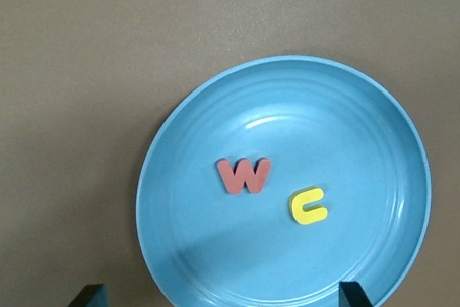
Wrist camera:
Check the distance from my fingertips to the light blue plate near (x=253, y=274).
(1) 8 inches
(2) 13 inches
(3) 5 inches
Answer: (3)
